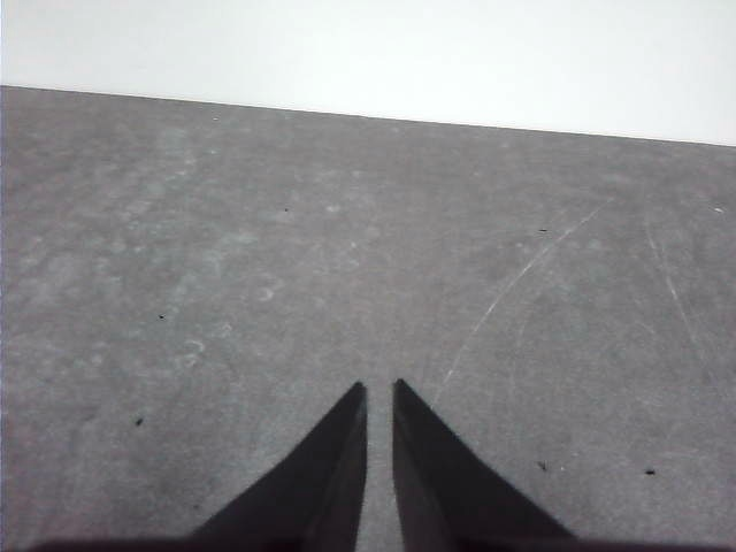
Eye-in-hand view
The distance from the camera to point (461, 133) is 26.4 in.
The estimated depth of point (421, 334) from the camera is 12.9 in.
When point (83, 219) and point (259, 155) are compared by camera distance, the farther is point (259, 155).
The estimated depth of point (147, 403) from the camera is 10.4 in.
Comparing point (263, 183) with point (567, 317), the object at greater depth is point (263, 183).
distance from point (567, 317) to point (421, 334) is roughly 4.2 in
